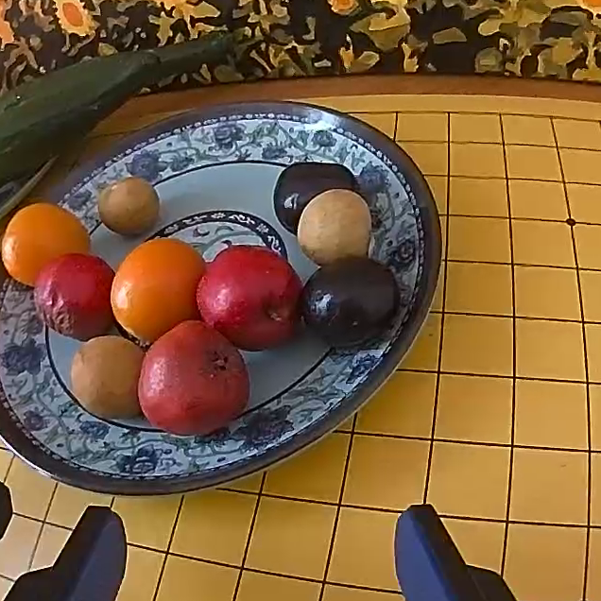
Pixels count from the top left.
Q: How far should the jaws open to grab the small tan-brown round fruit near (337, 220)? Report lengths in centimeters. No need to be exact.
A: 2 cm.
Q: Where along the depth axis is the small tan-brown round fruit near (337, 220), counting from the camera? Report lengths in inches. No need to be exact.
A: 7 in.
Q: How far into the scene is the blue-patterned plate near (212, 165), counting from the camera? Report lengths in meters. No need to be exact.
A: 0.24 m.
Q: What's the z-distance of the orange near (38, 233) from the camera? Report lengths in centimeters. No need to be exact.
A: 20 cm.
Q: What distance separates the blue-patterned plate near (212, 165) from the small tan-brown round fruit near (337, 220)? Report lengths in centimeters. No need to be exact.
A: 9 cm.
